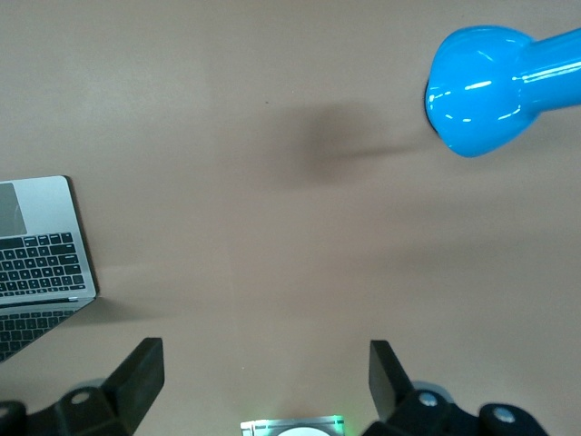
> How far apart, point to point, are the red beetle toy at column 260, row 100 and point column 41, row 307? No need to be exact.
I can't see the red beetle toy here.
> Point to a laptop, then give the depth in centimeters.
column 41, row 254, 57 cm
